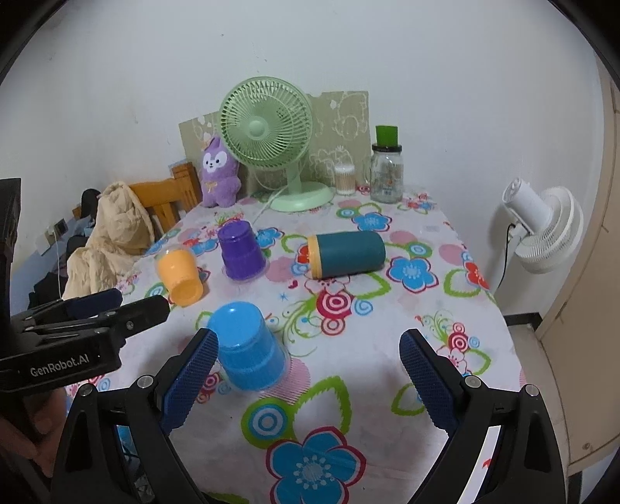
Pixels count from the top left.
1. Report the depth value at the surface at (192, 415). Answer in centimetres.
19.5 cm.
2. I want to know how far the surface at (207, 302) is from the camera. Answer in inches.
13.4 in.
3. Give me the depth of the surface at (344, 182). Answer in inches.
23.6 in.
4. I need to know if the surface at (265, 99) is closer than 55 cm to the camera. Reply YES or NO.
YES.
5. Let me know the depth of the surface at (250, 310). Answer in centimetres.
20.7 cm.
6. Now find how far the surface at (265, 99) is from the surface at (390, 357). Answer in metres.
0.487 m.
